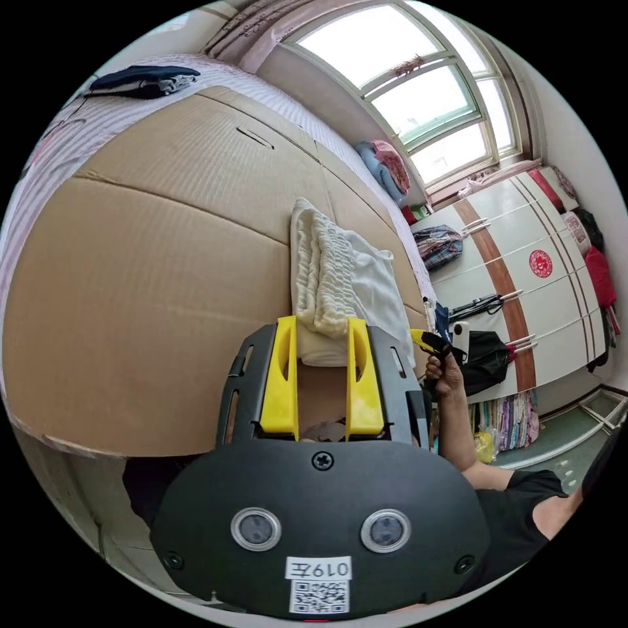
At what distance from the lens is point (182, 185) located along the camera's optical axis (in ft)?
0.65

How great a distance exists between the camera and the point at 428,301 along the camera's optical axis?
1.21 metres

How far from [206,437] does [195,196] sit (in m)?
0.34

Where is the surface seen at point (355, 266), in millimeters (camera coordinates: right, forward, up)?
(83, 379, 111)

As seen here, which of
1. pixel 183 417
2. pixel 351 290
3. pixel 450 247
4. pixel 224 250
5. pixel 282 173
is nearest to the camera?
pixel 183 417

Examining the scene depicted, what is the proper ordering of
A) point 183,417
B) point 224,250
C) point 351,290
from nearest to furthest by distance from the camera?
point 183,417, point 224,250, point 351,290

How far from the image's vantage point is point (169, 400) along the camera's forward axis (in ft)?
0.48

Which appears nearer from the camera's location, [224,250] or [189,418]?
[189,418]

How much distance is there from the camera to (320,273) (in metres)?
0.28

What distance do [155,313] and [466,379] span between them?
9.210ft

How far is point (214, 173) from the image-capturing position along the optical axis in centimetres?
24.9

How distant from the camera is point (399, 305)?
527 millimetres

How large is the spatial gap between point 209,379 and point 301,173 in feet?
2.03

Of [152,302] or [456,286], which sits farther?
[456,286]

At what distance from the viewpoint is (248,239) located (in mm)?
278

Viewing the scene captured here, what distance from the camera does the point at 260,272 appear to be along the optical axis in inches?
10.98

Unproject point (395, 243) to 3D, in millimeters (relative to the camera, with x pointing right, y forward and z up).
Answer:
(497, 1046, 471)

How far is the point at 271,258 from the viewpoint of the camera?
0.30 m

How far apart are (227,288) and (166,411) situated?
171 millimetres

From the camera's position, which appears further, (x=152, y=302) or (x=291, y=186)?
(x=291, y=186)

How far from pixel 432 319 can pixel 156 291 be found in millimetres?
1389

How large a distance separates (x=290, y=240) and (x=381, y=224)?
2.809 ft

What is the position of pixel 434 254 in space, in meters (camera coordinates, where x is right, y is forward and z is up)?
(1.801, 2.377, 0.970)
